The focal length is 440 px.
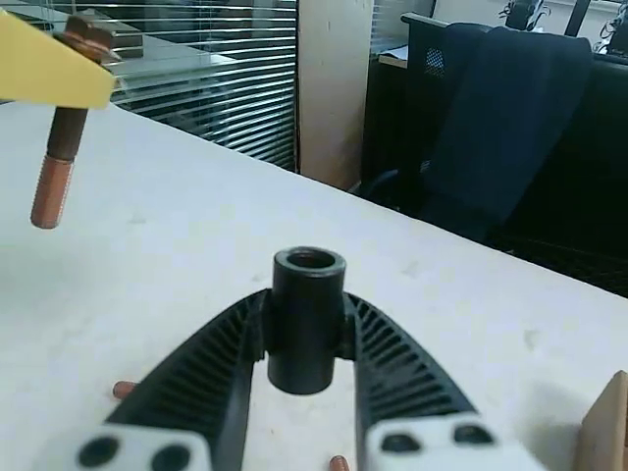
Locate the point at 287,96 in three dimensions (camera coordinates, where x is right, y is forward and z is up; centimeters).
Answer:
(-9.4, 117.2, 36.8)

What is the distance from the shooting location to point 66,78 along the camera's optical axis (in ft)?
0.441

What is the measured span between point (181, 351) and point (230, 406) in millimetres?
21

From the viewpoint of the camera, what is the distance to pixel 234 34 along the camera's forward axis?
0.993m

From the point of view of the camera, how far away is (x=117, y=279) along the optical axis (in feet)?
1.195

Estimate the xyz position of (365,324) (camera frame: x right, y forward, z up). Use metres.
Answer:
(0.011, 0.116, -0.023)

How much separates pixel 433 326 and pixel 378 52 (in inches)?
52.41

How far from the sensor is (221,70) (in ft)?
3.287

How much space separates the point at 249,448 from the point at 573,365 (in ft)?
0.857

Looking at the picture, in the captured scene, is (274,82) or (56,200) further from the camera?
(274,82)

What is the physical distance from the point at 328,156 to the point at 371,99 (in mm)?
313

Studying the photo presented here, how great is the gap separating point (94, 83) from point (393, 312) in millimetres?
291

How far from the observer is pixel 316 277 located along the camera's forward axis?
0.114 m

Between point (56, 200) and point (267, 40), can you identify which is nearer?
point (56, 200)

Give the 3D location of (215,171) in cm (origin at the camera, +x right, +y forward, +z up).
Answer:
(-14.2, 58.1, 8.5)

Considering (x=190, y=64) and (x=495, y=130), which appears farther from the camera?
(x=190, y=64)

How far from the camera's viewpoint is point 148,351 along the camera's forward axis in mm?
303

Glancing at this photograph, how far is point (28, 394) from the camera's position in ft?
0.857

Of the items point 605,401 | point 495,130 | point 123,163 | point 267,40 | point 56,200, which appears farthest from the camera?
point 267,40

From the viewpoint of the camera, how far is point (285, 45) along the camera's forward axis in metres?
1.113

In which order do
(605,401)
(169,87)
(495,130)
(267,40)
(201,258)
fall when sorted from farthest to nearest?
(267,40) > (169,87) > (495,130) > (201,258) > (605,401)

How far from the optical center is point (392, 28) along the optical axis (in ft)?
5.154

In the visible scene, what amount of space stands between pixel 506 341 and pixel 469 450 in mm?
323
